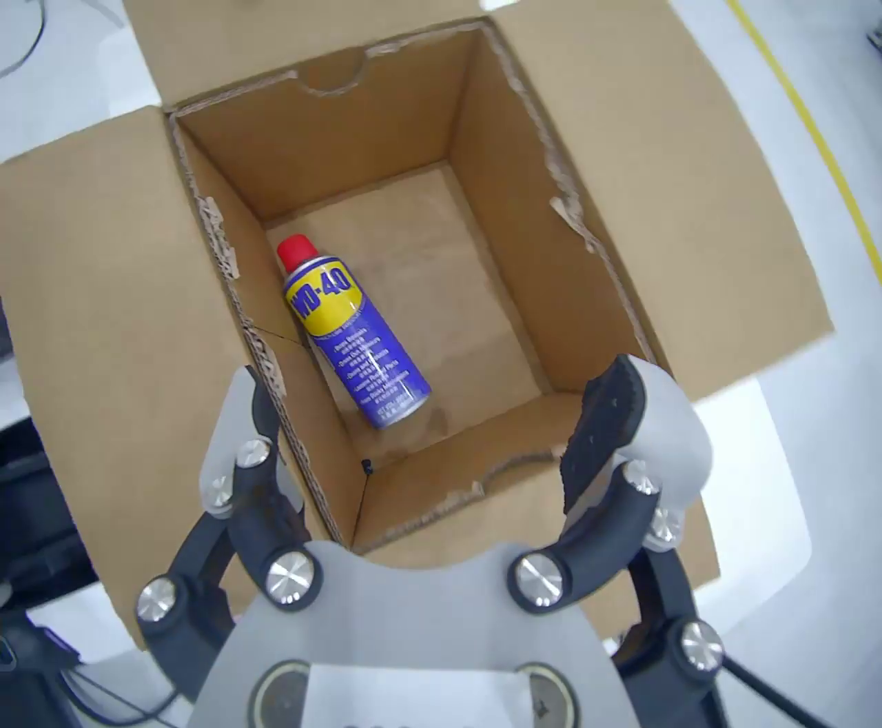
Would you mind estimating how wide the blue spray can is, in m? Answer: 0.060m.
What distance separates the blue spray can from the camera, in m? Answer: 0.278m.
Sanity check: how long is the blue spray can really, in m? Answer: 0.193m.
